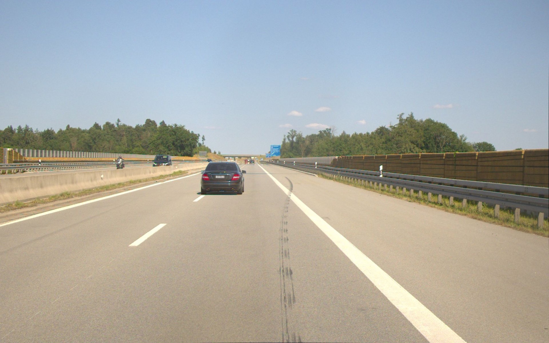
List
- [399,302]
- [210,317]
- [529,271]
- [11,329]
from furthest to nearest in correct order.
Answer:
[529,271] → [399,302] → [210,317] → [11,329]

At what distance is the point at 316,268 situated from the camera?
13.8 m

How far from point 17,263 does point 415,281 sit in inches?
225

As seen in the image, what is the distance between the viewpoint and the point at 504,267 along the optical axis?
552 inches

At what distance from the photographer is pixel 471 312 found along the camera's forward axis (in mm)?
9824

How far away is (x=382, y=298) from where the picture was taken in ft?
35.3

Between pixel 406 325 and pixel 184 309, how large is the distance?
91.1 inches

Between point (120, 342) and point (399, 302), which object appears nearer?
point (120, 342)

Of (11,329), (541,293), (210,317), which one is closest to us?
(11,329)

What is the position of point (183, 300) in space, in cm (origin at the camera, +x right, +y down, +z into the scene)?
(-95, 140, 1047)

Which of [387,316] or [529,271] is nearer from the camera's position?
[387,316]

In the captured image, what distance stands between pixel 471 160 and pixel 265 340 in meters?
30.0

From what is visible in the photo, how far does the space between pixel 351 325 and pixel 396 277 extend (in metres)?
3.81

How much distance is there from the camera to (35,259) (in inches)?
577

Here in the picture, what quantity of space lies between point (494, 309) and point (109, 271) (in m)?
5.37

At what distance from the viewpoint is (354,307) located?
33.2 feet

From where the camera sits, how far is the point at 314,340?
8.22 m

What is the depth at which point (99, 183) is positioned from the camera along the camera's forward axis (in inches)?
1769

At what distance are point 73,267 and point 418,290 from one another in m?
4.91

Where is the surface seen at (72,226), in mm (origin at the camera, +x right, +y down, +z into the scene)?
(-4364, 1271, 21344)

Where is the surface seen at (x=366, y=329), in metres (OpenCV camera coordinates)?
(0.84, 1.44, 8.77)

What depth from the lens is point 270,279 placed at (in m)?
12.4
